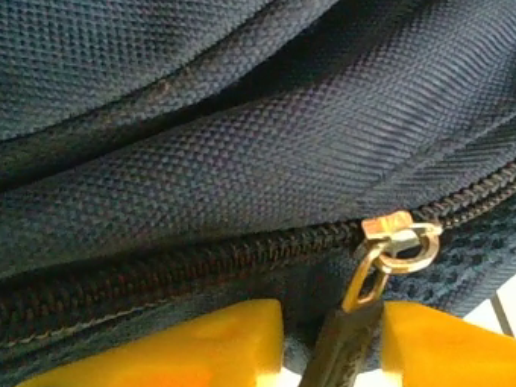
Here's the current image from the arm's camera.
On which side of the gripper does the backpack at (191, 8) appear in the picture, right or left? Left
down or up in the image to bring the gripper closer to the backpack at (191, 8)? Up
